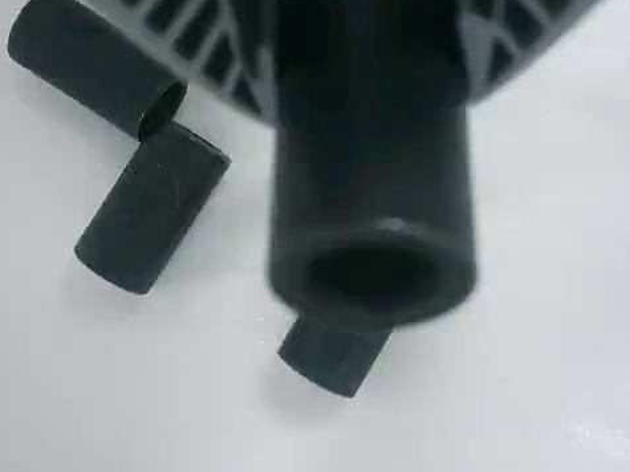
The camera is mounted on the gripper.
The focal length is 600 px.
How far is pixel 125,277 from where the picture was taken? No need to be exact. 23 cm
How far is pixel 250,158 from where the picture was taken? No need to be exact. 26 cm
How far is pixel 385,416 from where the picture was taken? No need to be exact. 26 cm
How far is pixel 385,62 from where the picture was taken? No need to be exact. 9 cm
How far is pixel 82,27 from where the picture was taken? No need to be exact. 22 cm
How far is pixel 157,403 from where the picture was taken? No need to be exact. 26 cm
